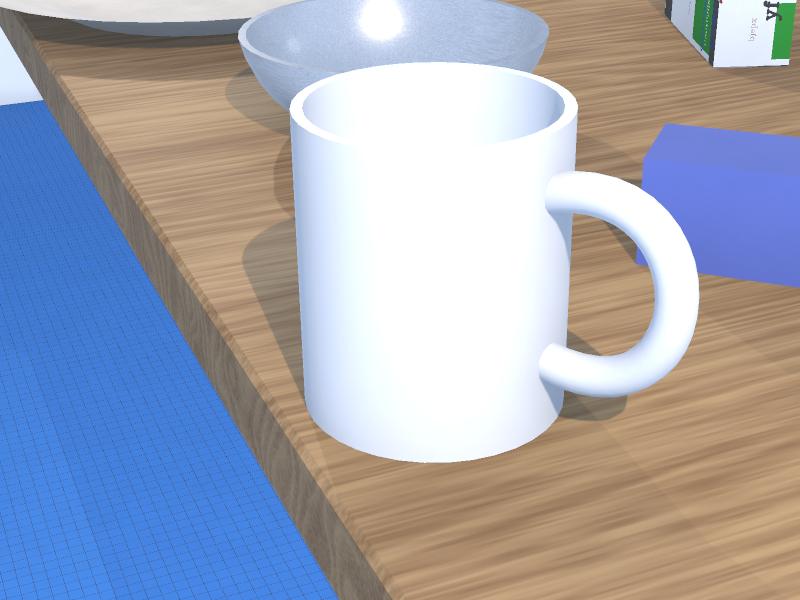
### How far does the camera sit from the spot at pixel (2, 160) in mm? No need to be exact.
approx. 3142 mm

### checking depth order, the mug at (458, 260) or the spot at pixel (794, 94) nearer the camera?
the mug at (458, 260)

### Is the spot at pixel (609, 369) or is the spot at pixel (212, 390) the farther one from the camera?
the spot at pixel (212, 390)

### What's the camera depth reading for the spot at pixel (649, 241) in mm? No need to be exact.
approx. 291 mm

